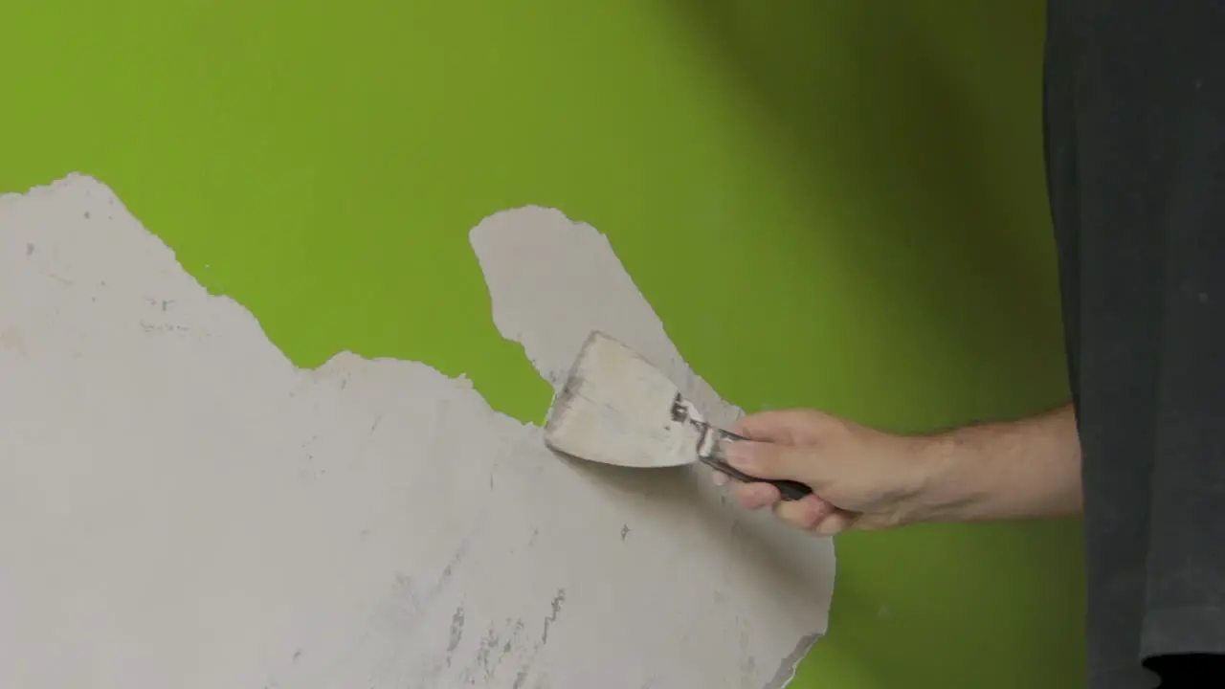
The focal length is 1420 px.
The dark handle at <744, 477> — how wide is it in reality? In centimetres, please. 2.9
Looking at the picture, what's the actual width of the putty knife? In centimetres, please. 6.7
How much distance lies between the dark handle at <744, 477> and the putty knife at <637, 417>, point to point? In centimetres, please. 8.5
